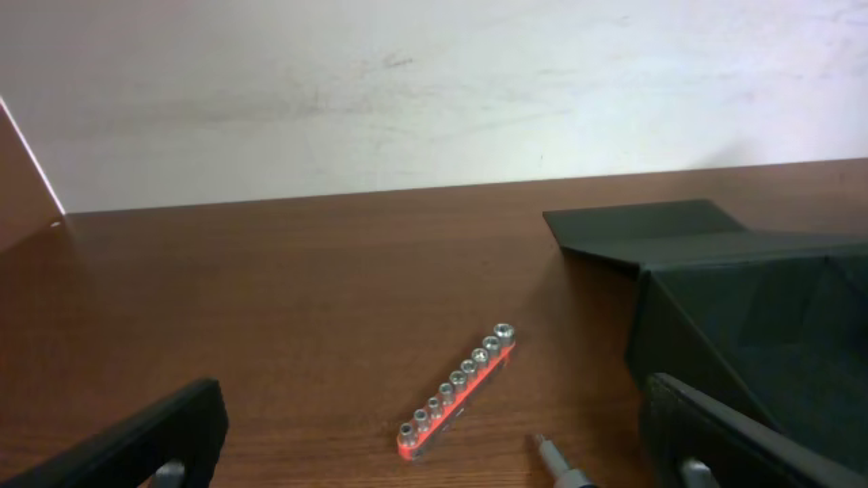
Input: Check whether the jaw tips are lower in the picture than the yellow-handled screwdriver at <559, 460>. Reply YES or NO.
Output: NO
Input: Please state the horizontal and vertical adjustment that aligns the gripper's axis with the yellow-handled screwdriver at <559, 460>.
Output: 2.8 in right, 5.8 in down
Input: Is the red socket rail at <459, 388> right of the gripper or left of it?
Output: Right
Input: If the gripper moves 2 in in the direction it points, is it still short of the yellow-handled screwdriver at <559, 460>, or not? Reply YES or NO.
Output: YES
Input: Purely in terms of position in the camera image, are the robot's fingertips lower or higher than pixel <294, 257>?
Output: Lower
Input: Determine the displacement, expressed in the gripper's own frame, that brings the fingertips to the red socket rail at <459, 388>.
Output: 0.7 in right, 5.6 in down, 5.9 in forward
